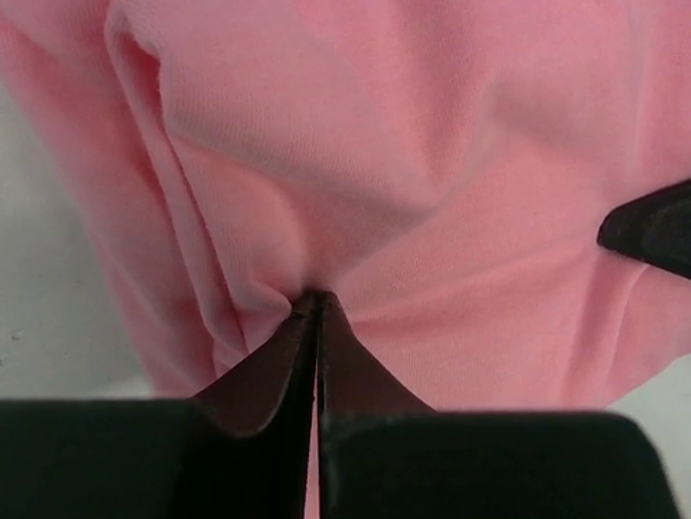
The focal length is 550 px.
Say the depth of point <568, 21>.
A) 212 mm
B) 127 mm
B) 127 mm
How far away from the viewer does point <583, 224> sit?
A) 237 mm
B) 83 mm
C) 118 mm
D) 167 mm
D) 167 mm
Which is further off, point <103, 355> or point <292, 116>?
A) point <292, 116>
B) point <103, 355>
B) point <103, 355>
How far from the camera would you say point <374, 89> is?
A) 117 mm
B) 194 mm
A) 117 mm
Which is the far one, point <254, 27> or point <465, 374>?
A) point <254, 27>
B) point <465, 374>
B) point <465, 374>
